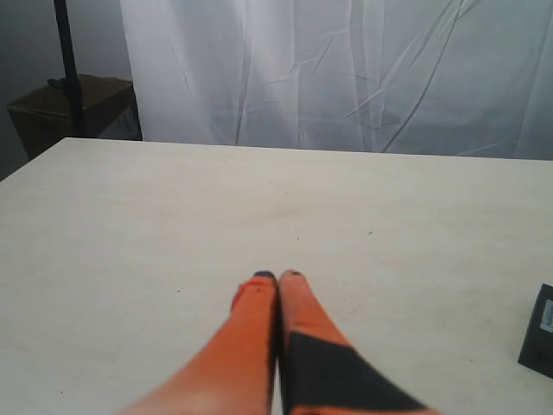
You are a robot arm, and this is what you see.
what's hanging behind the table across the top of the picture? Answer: a wrinkled whitish-grey sheet
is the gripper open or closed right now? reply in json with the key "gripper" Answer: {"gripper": "closed"}
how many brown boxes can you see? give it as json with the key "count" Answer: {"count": 1}
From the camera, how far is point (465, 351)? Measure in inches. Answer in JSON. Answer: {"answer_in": 13.5}
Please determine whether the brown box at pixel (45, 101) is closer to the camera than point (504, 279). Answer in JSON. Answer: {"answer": false}
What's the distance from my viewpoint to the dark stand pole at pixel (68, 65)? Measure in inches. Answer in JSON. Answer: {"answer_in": 29.7}
